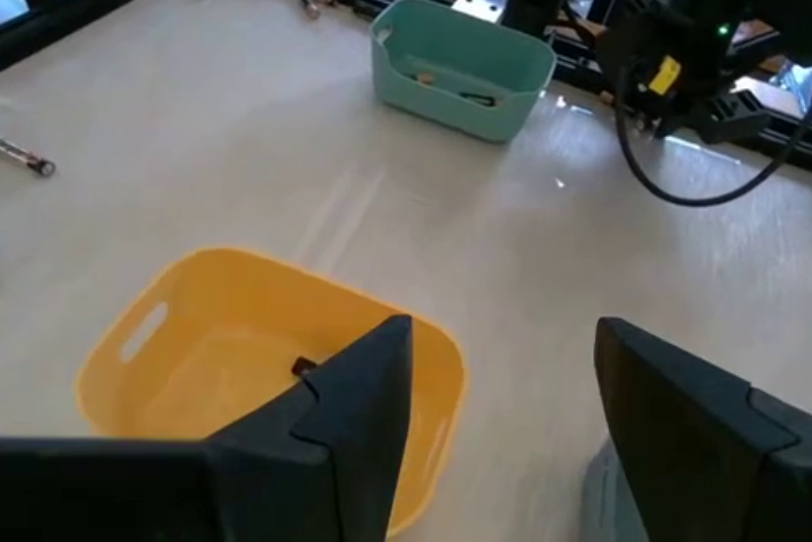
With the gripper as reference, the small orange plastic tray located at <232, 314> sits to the left.
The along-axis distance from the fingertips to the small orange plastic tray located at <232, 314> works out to 17 cm.
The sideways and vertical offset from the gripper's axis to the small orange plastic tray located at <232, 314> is 13 cm left and 8 cm down.
